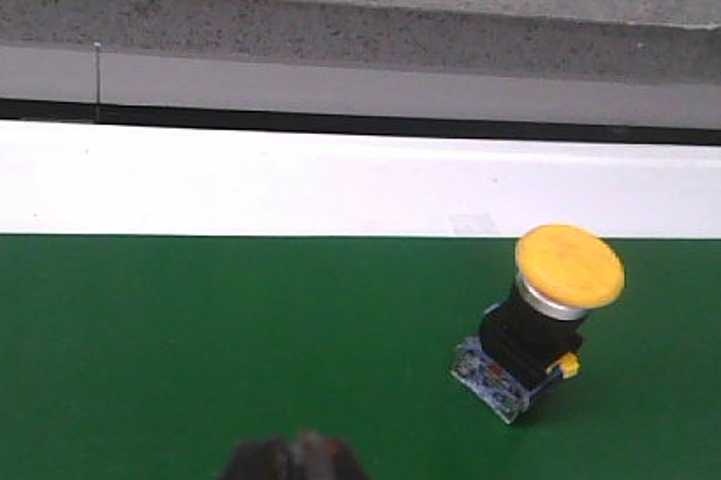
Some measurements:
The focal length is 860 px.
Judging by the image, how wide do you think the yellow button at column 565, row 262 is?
0.038 m
